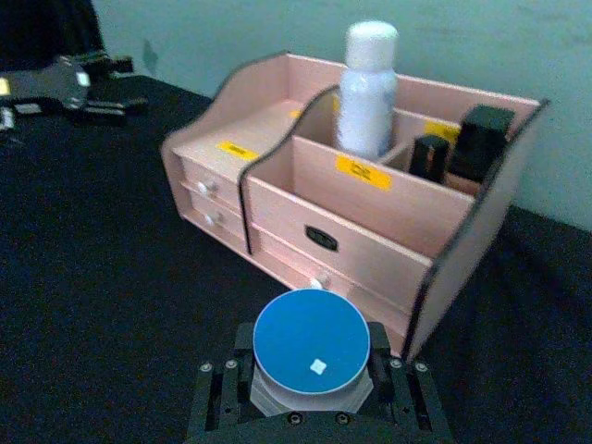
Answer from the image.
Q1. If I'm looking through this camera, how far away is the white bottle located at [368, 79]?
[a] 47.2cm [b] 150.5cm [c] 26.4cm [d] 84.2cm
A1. c

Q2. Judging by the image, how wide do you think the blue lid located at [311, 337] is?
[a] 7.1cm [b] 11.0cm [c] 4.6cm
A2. c

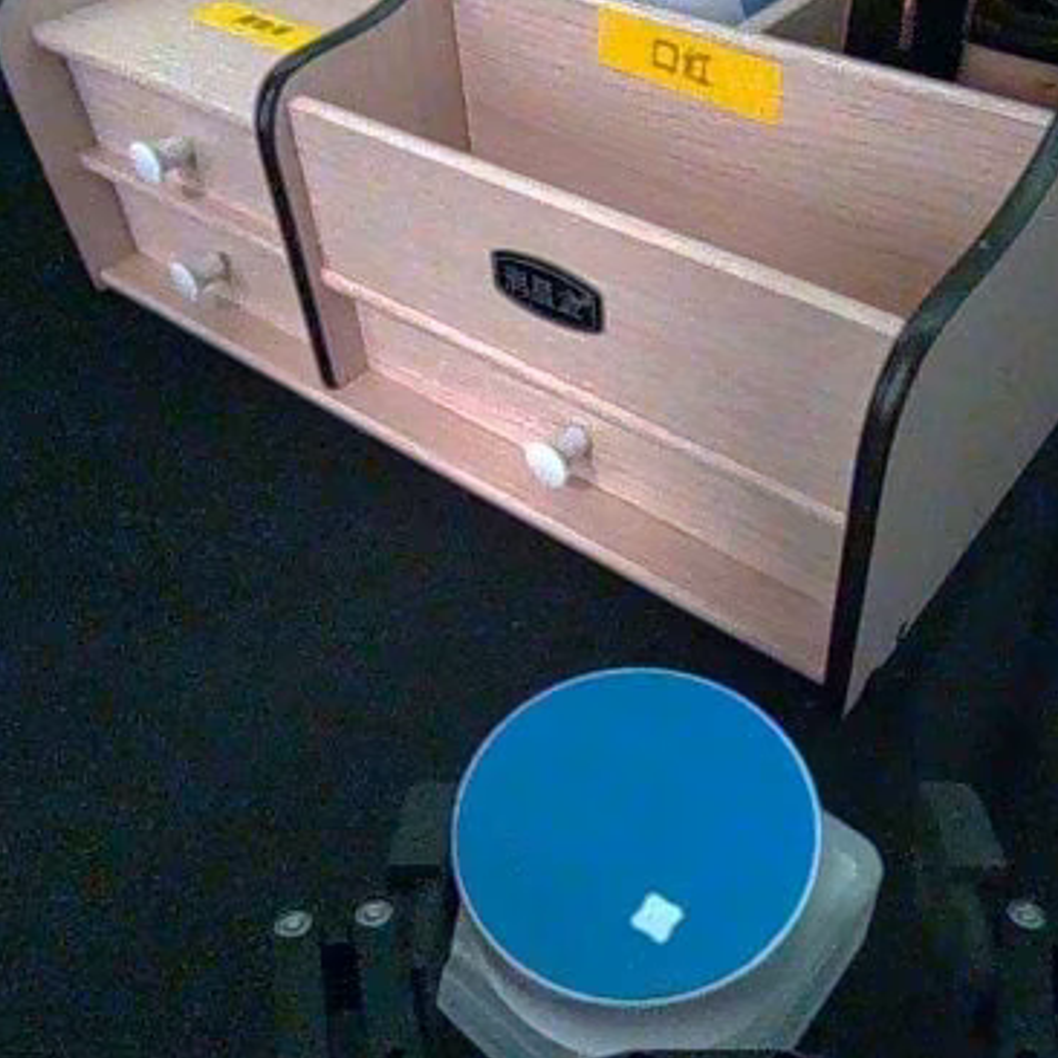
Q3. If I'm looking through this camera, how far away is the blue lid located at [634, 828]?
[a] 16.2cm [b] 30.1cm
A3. a

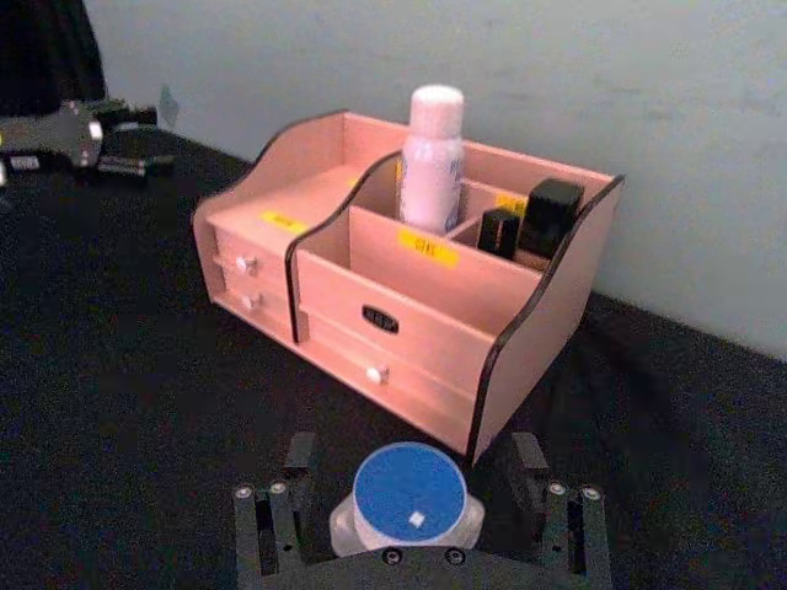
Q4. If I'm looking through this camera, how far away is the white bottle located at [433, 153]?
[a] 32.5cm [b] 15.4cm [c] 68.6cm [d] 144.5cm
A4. a

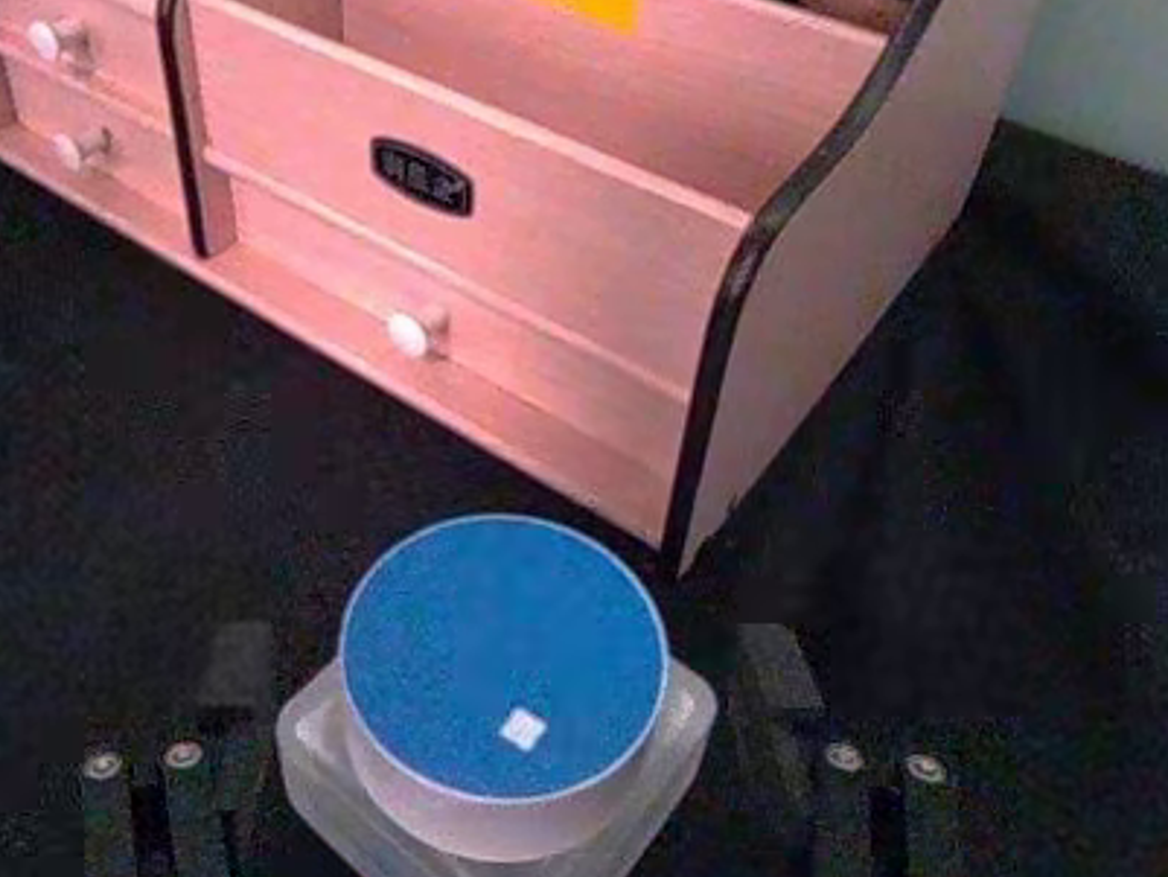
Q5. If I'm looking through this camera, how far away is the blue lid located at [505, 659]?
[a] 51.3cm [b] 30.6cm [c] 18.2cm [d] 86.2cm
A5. c

